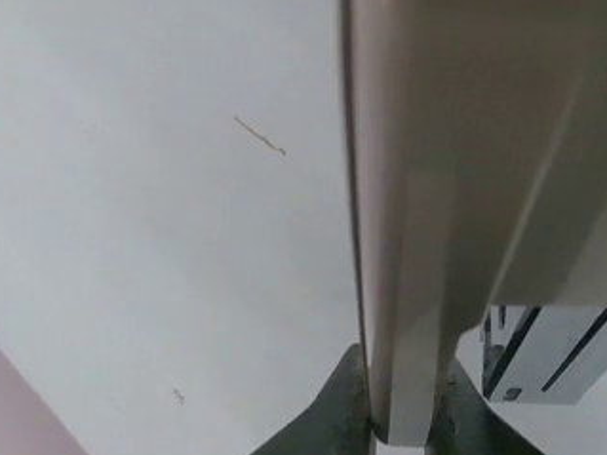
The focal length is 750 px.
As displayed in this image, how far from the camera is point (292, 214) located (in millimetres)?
242

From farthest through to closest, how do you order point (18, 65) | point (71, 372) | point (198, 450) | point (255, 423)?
point (71, 372), point (18, 65), point (198, 450), point (255, 423)

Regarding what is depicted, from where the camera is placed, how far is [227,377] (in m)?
0.288

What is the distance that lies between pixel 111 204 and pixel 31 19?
8.4cm

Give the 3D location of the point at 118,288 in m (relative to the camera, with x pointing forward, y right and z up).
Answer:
(0.331, -0.078, -0.027)

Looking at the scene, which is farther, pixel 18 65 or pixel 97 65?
pixel 18 65

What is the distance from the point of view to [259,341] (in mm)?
268

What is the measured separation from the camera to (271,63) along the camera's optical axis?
0.764ft

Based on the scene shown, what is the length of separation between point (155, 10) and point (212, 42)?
0.031 meters

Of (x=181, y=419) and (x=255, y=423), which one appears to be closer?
(x=255, y=423)

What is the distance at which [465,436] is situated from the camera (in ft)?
0.316

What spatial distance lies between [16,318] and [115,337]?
100mm

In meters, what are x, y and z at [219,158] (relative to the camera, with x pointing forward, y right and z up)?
(0.261, -0.028, 0.023)

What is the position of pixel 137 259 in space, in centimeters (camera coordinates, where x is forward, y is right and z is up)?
(31.5, -6.6, -1.4)

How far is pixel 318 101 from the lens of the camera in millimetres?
222

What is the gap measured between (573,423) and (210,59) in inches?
6.33

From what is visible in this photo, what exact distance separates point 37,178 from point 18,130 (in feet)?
0.077

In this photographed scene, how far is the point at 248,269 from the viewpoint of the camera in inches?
10.39

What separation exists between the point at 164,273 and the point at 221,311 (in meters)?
0.035

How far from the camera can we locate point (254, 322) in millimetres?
268

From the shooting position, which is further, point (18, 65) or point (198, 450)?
point (18, 65)

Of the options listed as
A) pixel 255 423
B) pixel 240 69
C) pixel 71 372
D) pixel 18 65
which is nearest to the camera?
pixel 240 69

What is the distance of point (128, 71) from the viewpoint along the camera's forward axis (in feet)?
0.944
